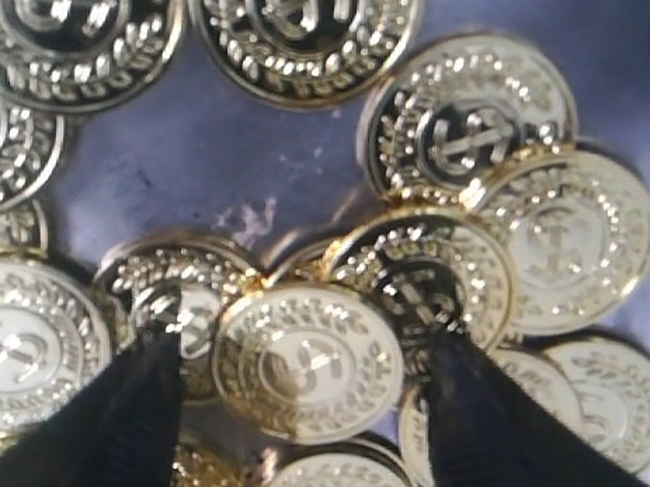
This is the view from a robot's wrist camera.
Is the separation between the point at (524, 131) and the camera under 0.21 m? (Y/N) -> Y.
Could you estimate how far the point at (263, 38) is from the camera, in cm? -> 10.2 cm.
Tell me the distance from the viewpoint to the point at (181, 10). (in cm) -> 10.0 cm.
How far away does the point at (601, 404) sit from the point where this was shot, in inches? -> 5.3 in.
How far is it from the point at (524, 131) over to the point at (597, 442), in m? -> 0.065 m.
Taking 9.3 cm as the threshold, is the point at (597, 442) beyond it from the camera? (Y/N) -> Y.
